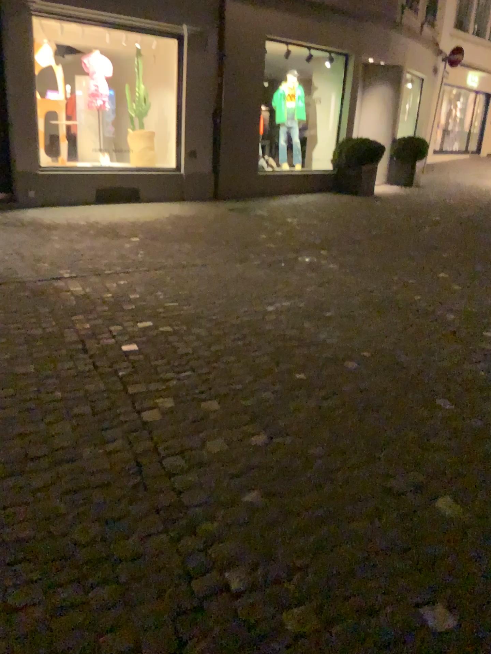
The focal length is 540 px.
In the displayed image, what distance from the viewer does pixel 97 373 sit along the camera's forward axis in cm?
296

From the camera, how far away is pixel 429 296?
183 inches

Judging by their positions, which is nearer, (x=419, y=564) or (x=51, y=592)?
(x=51, y=592)

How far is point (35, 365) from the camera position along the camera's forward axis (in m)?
3.02

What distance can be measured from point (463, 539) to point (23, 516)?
155 cm

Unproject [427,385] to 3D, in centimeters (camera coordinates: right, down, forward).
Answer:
(102, 37, 305)

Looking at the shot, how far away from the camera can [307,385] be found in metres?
2.95

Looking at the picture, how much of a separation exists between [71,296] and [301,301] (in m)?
1.79

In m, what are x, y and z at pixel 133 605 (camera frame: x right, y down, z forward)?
(-0.33, 0.84, 1.59)

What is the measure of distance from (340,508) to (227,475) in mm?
458

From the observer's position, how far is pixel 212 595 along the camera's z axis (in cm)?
164

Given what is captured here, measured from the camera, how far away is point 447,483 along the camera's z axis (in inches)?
87.7

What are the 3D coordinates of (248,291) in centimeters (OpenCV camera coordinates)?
(3, -23, 447)

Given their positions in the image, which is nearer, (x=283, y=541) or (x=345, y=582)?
(x=345, y=582)

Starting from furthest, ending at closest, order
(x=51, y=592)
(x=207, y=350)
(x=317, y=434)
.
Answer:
(x=207, y=350)
(x=317, y=434)
(x=51, y=592)

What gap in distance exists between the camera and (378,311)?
418 cm

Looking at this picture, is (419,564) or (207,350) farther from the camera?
(207,350)

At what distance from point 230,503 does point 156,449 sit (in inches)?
18.0

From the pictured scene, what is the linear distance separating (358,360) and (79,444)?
1.73 m

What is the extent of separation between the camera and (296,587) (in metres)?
1.68

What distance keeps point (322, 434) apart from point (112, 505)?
1006 millimetres

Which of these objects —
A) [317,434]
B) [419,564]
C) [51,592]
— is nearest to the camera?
[51,592]

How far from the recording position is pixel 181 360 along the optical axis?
316 cm
